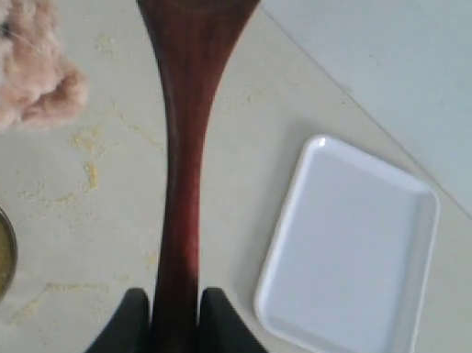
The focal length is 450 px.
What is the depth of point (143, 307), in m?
0.103
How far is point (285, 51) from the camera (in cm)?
60.9
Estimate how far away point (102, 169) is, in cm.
50.0
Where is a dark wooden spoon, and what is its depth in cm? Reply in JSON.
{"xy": [193, 32], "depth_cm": 10.8}
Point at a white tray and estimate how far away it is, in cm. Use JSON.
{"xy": [344, 275], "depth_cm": 53.4}
